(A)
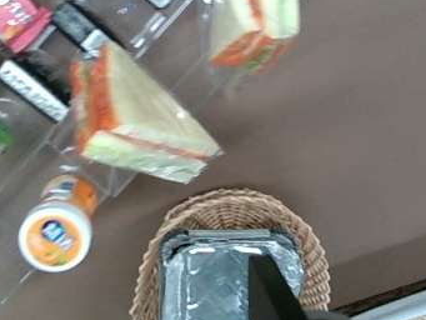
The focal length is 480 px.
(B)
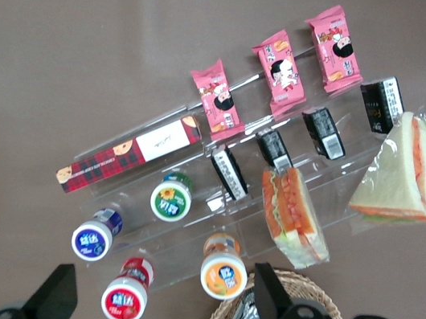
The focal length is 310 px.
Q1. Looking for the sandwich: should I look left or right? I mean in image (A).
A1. left

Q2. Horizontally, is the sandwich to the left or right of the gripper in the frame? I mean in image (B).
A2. right

